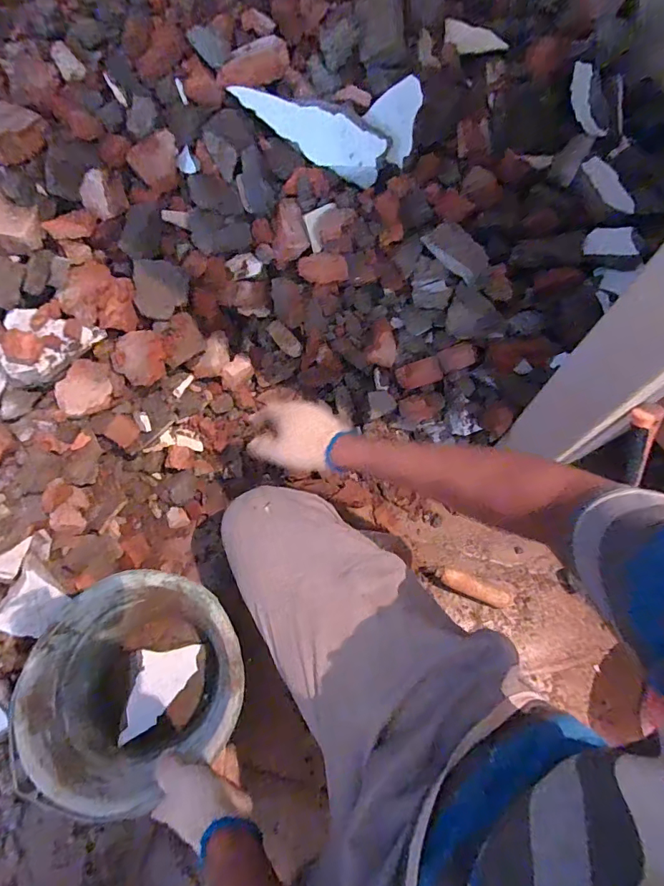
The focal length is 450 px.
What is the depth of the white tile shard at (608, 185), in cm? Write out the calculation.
Edges: (591, 157), (631, 215)
Physical span ≈ 12.0 cm
Span in pixels = √((631 − 591)² + (215 − 157)²) = 70 px
Distance from the camera = focal length × physical span / span in pixels = 450 × 12.0 / 70 = 77.1 cm
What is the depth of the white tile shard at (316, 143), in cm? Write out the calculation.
Edges: (228, 87), (377, 175)
Physical span ≈ 27.5 cm
Span in pixels = √((377 − 228)² + (175 − 87)²) = 173 px
Distance from the camera = focal length × physical span / span in pixels = 450 × 27.5 / 173 = 71.5 cm
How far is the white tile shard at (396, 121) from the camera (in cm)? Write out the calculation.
Edges: (412, 74), (392, 165)
Physical span ≈ 14.9 cm
Span in pixels = √((412 − 392)² + (165 − 74)²) = 93 px
Distance from the camera = focal length × physical span / span in pixels = 450 × 14.9 / 93 = 72.1 cm
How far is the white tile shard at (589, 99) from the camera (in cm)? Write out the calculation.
Edges: (578, 60), (597, 137)
Physical span ≈ 14.8 cm
Span in pixels = √((597 − 578)² + (137 − 60)²) = 79 px
Distance from the camera = focal length × physical span / span in pixels = 450 × 14.8 / 79 = 84.3 cm
